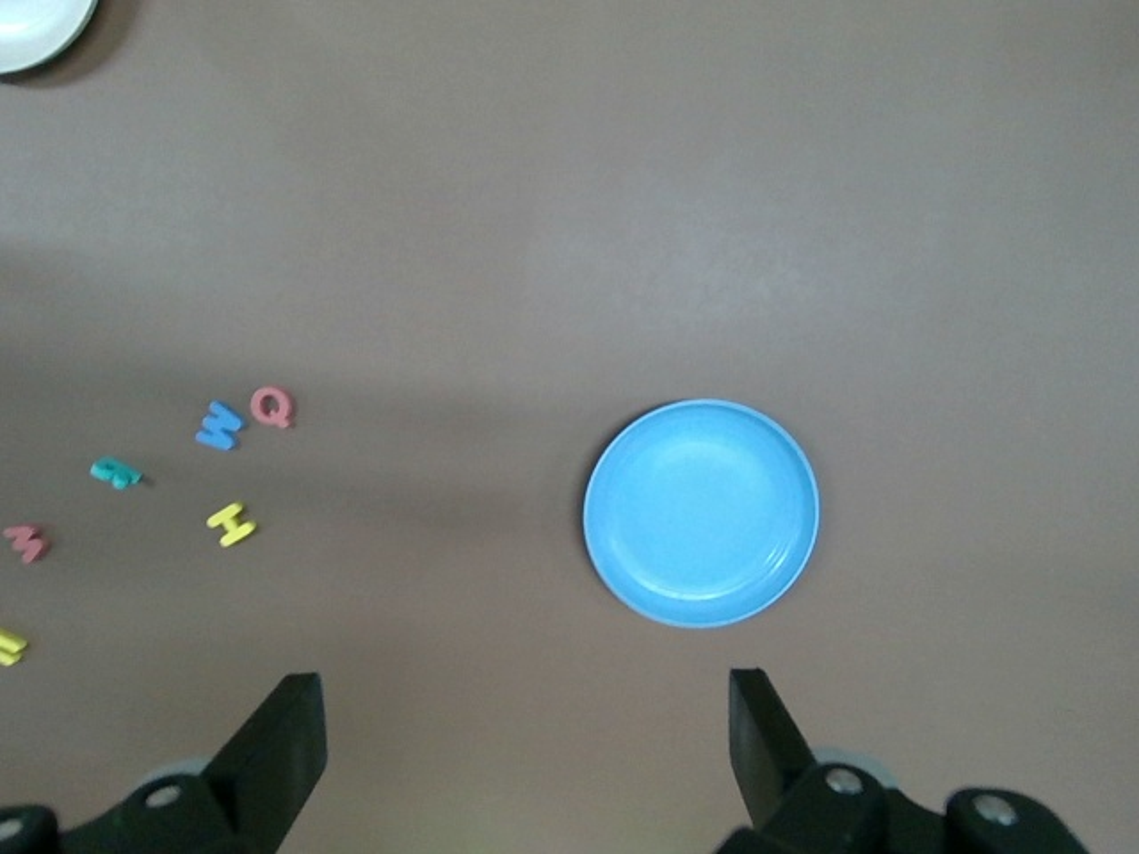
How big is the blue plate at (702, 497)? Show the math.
Actual size ≈ 19.7 cm
Edges: (584, 514), (817, 514)
Apparent size = 817 − 584 = 233 px
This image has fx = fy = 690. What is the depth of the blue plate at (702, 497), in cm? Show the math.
Depth = focal length × actual size ÷ apparent size = 690 × 19.7 ÷ 233 = 58.3 cm
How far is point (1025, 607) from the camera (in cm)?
61.0
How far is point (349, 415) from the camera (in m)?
0.59
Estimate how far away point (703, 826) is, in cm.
65.0
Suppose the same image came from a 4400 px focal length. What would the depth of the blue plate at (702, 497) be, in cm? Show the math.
Depth = focal length × actual size ÷ apparent size = 4400 × 19.7 ÷ 233 = 372.0 cm
